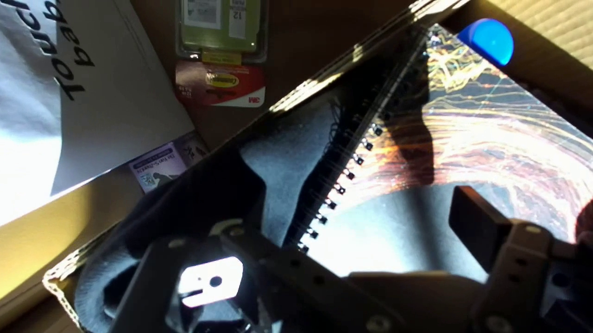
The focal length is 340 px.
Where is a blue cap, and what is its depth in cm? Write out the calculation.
Pixel: (487, 36)
Endpoints: (471, 24), (512, 54)
Span in the image = √((512 − 471)² + (54 − 24)²) = 51 px
True span ≈ 3.0 cm
Distance from the camera = focal length × true span ÷ span in the image = 340 × 3.0 ÷ 51 = 20.0 cm
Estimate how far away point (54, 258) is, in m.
0.19
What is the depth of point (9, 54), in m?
0.18
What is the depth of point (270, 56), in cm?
40.4
